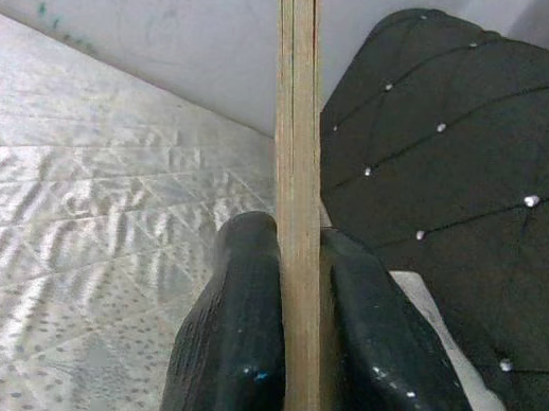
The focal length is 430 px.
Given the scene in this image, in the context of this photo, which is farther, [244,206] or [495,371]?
[244,206]

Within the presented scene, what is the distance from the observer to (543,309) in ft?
1.904

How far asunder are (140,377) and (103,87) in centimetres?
80.7

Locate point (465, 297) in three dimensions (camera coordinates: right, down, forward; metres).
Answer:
(0.303, 0.146, 0.688)

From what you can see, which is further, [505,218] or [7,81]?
[7,81]

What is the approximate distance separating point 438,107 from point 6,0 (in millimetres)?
1112

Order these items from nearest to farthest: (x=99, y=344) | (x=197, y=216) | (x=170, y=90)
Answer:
(x=99, y=344) < (x=197, y=216) < (x=170, y=90)

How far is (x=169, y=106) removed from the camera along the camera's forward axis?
3.868 feet

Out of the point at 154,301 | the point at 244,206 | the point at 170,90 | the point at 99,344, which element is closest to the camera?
the point at 99,344

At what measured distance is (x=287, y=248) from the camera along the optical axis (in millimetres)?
76

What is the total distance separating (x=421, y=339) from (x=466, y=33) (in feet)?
3.501

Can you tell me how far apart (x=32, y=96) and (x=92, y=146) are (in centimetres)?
17.9

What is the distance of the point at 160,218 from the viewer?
760 millimetres

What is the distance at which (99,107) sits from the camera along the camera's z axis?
0.976 meters

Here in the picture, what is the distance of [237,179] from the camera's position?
1040 mm

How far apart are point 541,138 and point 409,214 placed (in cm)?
26.4

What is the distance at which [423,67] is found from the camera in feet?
3.265

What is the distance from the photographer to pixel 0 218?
573mm

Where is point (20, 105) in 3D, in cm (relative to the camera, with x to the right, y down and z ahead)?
(-49.2, -19.4, 82.3)

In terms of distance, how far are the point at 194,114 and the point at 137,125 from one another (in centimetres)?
25.2

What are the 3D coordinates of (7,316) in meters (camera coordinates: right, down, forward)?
(-0.296, 0.123, 0.468)

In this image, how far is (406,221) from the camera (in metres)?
0.865

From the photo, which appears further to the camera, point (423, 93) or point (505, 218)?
point (423, 93)
